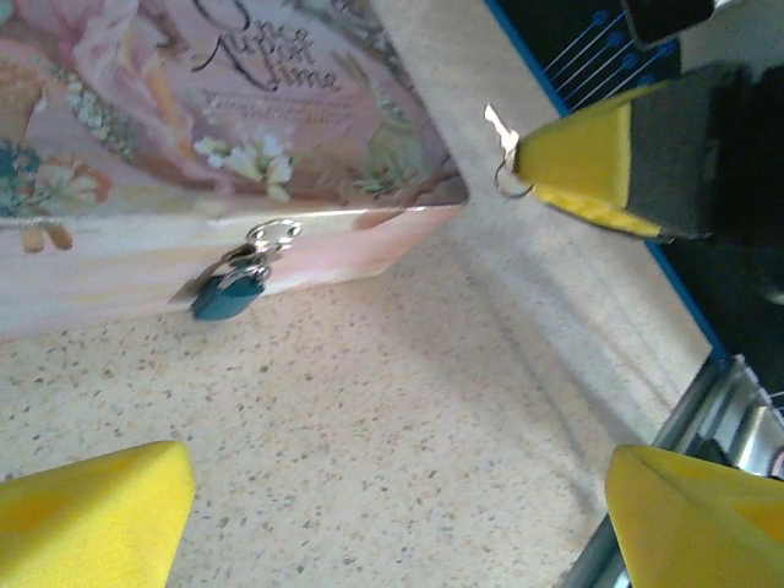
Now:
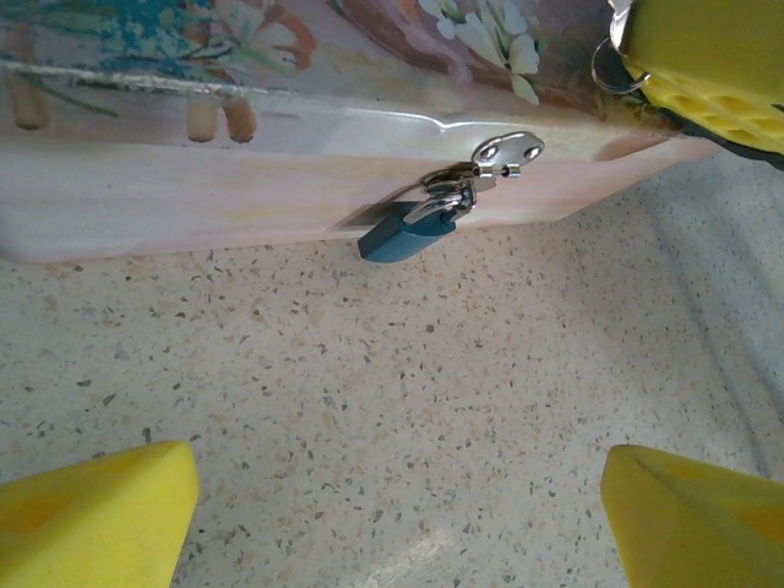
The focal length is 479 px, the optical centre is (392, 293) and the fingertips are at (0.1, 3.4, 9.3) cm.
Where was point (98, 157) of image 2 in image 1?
out of view
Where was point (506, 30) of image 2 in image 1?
[265, 154]
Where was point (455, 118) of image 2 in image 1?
[220, 217]
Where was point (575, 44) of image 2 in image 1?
[324, 156]
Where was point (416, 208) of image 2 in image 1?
[225, 278]
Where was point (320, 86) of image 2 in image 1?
[115, 210]
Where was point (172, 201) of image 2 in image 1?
[20, 292]
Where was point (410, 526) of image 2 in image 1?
[255, 527]
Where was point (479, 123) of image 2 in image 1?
[240, 218]
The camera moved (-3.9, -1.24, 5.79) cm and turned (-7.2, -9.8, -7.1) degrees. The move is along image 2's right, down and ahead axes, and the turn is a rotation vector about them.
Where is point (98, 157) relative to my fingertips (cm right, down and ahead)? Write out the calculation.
In image 1: out of view, so can't triangulate
Depth by eye ≈ 8.2 cm
Right of the camera = (x - centre x) × depth / focal length = (98 - 392) × 8.2 / 479 = -5.0 cm
Down from the camera = (y - centre y) × depth / focal length = (157 - 293) × 8.2 / 479 = -2.3 cm
Offset = (right, down, depth) - fingertips = (-5.0, -2.3, 8.2) - (0.1, 3.4, 9.3) = (-5.1, -5.7, -1.1) cm
Between the fingers? no
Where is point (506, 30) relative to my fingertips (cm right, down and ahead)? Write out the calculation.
In image 1: (265, 154)
Lens distortion: small
With the camera's turn undone = (265, 154) rotated by (7.2, 9.8, 7.1) degrees = (368, 81)
Parallax in x = 368 - 506 = -138 px
Pixels from centre = 368 - 392 = -24 px
Depth = (focal length × move right - pixels from centre × move ahead) / parallax = (479 × (-3.9) - (-24) × 5.79) / (-138) = (-1868.1 - (-138.96)) / (-138) = -1729.14 / (-138) = 12.5 cm
Right of the camera = (x - centre x) × depth / focal length = (506 - 392) × 12.5 / 479 = 3.0 cm
Down from the camera = (y - centre y) × depth / focal length = (30 - 293) × 12.5 / 479 = -6.9 cm
Offset = (right, down, depth) - fingertips = (3.0, -6.9, 12.5) - (0.1, 3.4, 9.3) = (2.9, -10.3, 3.2) cm
Between the fingers? no
